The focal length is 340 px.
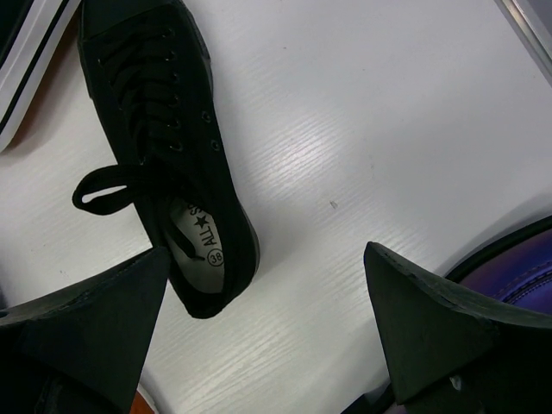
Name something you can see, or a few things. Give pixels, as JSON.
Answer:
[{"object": "all-black lace-up sneaker", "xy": [165, 146]}]

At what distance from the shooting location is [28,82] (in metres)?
0.227

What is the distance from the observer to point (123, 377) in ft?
0.345

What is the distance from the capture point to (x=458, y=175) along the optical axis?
0.265 meters

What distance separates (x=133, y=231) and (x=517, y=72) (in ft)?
1.069

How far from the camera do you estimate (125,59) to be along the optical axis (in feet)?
0.716

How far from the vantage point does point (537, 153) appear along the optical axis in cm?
26.4

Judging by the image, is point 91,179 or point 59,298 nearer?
point 59,298

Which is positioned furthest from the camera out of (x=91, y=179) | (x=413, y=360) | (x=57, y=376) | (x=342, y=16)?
(x=342, y=16)

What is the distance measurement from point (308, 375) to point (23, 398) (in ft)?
0.767

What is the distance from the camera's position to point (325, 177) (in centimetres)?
26.6

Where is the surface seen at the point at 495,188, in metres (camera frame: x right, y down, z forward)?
(0.171, -0.016, 0.264)

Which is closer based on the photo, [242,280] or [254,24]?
[242,280]

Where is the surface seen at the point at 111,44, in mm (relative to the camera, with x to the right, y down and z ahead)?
(-109, -108, 221)

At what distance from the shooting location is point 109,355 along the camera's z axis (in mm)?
97

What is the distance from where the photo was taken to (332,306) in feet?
0.876

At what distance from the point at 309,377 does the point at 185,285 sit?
12.6cm

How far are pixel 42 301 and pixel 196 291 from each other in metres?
0.144
